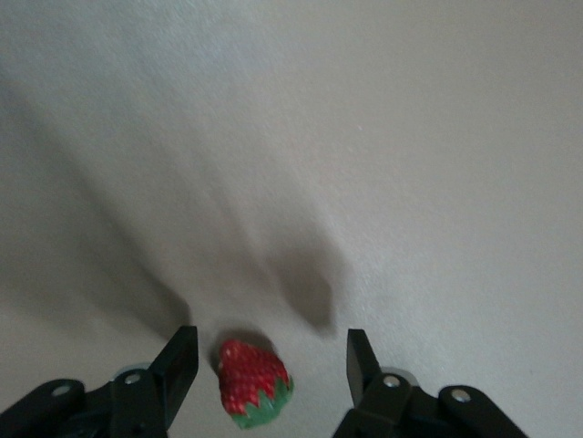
To get my fingers lined up with the strawberry, which way and how far do I move sideways? Reply in plain English.

The left/right gap between the gripper fingers and the strawberry measures 0.5 centimetres to the left.

